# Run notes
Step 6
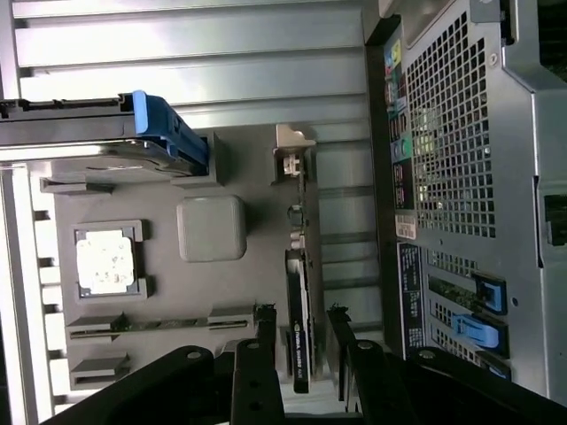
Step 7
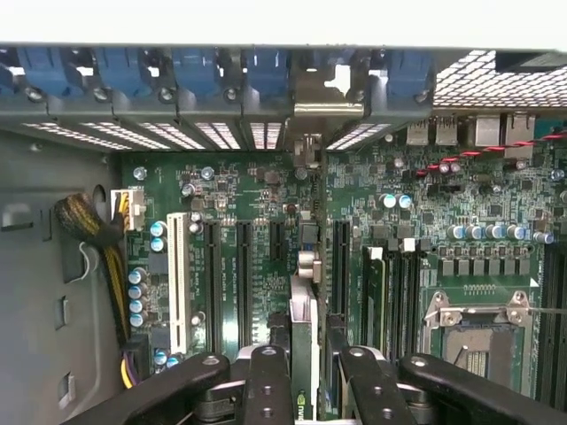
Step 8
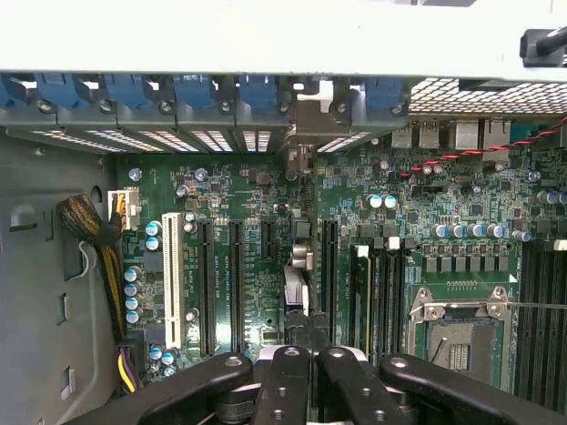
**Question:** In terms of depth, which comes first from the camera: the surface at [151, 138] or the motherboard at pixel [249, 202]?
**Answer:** surface at [151, 138]

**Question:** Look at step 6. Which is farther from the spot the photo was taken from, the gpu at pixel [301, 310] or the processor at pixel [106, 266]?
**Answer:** processor

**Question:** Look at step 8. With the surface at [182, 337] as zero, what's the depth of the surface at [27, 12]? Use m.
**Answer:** -0.149

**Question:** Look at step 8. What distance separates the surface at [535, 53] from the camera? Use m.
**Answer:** 0.089

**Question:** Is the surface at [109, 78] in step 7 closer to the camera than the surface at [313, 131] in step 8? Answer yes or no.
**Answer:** Yes.

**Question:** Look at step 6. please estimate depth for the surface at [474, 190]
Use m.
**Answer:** 0.175

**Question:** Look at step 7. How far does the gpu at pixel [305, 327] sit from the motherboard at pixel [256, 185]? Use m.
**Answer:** 0.108

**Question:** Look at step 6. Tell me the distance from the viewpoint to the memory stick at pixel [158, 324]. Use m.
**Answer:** 0.276

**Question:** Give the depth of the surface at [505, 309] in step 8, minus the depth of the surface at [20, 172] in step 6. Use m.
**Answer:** -0.038

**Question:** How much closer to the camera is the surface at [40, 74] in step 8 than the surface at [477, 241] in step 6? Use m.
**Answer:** 0.068

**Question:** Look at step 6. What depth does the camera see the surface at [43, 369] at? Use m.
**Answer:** 0.295

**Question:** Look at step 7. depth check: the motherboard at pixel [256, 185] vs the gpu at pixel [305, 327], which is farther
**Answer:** motherboard

